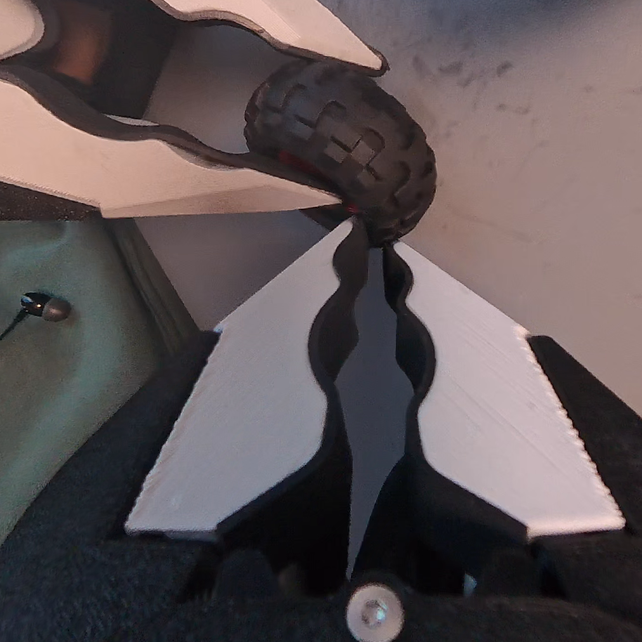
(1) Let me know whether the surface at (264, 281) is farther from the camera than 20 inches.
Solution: no
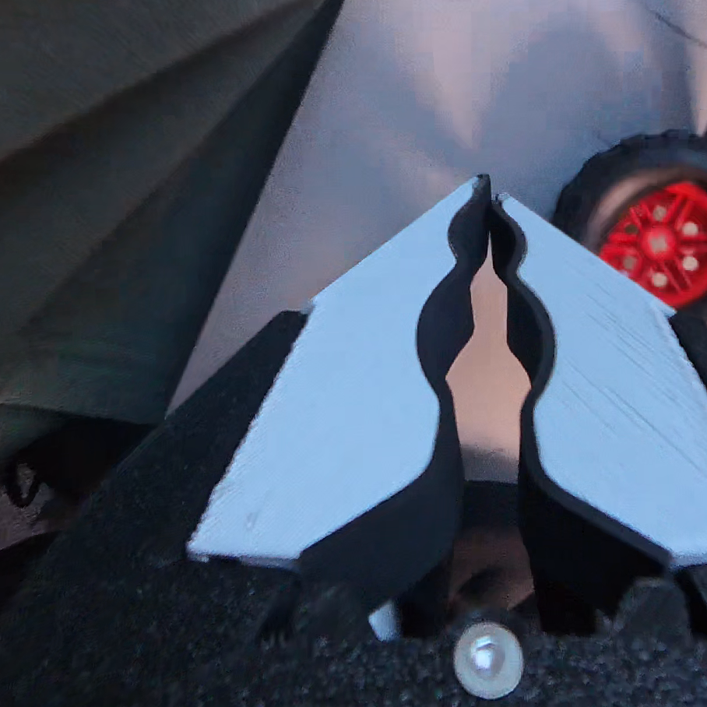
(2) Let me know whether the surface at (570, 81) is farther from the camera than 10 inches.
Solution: no
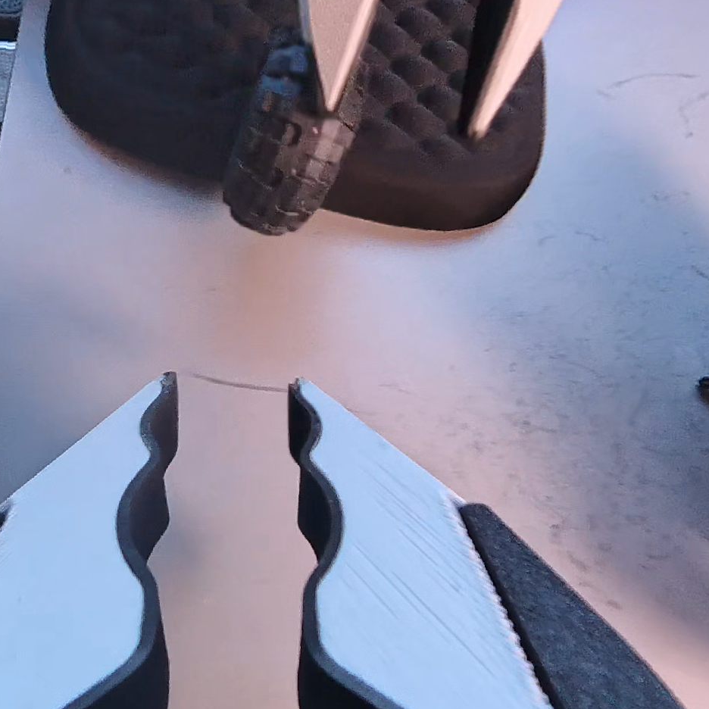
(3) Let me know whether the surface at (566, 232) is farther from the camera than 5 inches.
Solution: yes
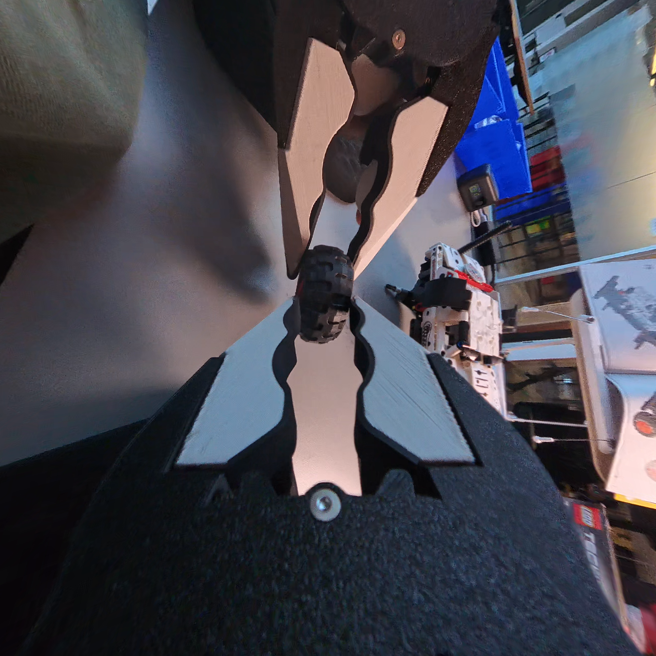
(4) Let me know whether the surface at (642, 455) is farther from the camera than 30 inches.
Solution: no
